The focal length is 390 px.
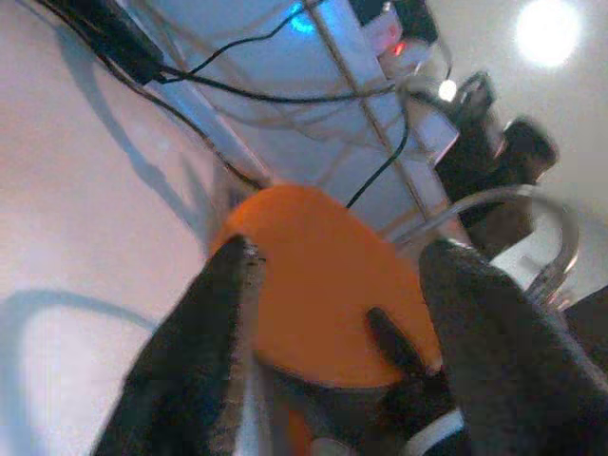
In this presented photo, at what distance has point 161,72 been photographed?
399 millimetres

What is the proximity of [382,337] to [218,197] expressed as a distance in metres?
0.229

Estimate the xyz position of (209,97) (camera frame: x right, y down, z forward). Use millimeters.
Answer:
(-122, -164, 475)

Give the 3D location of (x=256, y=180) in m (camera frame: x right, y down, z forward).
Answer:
(-0.075, -0.070, 0.558)

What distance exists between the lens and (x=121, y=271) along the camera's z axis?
21.4 centimetres

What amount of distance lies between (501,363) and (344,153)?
518 mm

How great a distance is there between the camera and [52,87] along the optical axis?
0.842ft

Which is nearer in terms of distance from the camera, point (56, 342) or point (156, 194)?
point (56, 342)

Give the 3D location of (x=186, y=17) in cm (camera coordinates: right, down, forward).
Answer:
(-13.2, -23.1, 41.5)

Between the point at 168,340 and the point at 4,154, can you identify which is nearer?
the point at 168,340

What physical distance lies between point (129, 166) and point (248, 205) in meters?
0.109

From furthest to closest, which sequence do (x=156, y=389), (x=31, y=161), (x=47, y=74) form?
(x=47, y=74)
(x=31, y=161)
(x=156, y=389)

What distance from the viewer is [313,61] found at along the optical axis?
0.470 m

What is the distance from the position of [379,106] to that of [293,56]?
0.134 meters

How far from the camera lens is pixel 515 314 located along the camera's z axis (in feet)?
0.223

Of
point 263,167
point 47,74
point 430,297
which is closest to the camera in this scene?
point 430,297

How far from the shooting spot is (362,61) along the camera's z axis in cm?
47.6

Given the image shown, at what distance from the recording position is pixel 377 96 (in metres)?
0.507

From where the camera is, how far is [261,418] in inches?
10.09

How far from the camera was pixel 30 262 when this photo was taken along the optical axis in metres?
0.165

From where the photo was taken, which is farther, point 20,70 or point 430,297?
point 20,70

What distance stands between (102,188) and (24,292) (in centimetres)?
10.3

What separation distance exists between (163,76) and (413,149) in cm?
35.1
